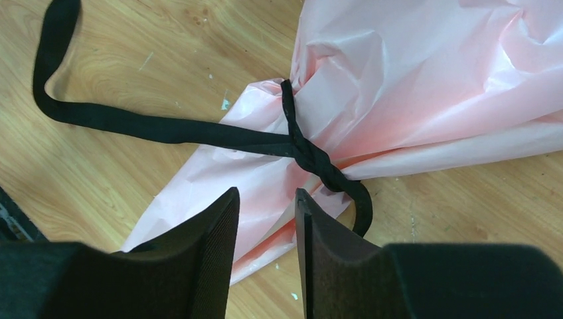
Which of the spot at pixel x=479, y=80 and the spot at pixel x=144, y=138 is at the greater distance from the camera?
the spot at pixel x=144, y=138

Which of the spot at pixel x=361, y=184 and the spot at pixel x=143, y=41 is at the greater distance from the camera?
the spot at pixel x=143, y=41

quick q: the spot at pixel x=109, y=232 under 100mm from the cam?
no

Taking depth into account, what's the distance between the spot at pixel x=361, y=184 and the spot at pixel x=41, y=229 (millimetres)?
326mm

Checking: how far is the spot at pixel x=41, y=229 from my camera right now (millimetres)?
296mm

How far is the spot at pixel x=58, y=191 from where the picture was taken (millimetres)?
291mm

